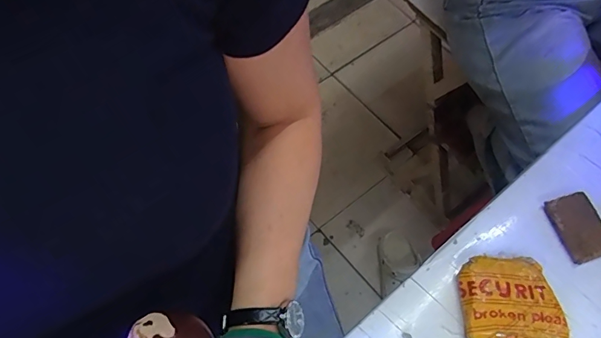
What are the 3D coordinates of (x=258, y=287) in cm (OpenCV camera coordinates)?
(-3.0, 8.8, 33.2)

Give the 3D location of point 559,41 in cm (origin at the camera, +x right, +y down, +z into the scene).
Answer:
(38.9, -19.0, 65.4)

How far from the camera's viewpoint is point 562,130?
611mm

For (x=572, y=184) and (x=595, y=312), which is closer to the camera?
(x=595, y=312)

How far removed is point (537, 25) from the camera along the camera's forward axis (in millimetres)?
665

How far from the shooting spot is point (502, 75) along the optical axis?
682mm

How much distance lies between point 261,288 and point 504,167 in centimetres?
58.8

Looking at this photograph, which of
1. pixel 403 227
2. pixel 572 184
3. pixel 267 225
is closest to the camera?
pixel 267 225

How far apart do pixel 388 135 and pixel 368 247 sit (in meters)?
0.386

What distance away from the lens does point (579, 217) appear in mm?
437

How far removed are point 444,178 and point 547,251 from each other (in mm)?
742

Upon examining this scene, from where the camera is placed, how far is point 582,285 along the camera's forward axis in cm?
40.8

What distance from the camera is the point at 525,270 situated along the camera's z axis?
1.324ft

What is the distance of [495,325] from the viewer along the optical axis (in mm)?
381

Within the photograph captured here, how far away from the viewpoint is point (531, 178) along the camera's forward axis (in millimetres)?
477

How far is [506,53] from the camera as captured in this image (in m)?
0.684

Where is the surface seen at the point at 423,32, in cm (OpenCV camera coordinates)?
(45.4, -49.6, 165.3)

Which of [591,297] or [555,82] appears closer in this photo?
[591,297]

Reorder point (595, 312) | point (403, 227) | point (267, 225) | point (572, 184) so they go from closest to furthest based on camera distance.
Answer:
point (267, 225)
point (595, 312)
point (572, 184)
point (403, 227)

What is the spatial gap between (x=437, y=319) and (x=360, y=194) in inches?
37.05

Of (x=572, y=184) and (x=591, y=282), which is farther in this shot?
(x=572, y=184)

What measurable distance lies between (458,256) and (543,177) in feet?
0.481

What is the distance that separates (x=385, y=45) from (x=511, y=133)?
1.169 metres
